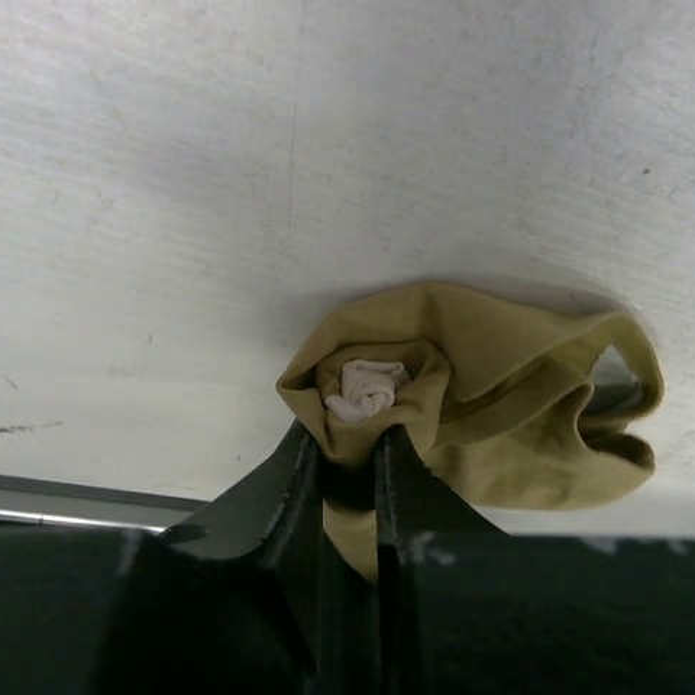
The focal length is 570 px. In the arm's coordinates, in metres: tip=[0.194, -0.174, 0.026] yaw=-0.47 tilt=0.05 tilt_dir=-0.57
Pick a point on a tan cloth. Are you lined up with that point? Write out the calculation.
Tan cloth: at (490, 409)
Where the gripper would land: (357, 419)
Offset right in the picture ≈ 0.035 m
Offset up in the picture ≈ 0.000 m
Picture right, in the arm's axes = (cos(yaw), sin(yaw)) = (cos(-0.47), sin(-0.47)) = (0.892, -0.453)
Picture up, in the arm's axes = (-sin(yaw), cos(yaw)) = (0.453, 0.892)
Move = offset right * picture right + offset up * picture up = 0.035 * (0.892, -0.453) + 0.000 * (0.453, 0.892) = (0.031, -0.016) m
New position = tip + move = (0.194, -0.174) + (0.031, -0.016) = (0.225, -0.190) m
Distance to move = sqrt(0.031^2 + (-0.016)^2) = 0.035 m
Lined up (within 0.02 m)? 0.035 >= 0.02, so no
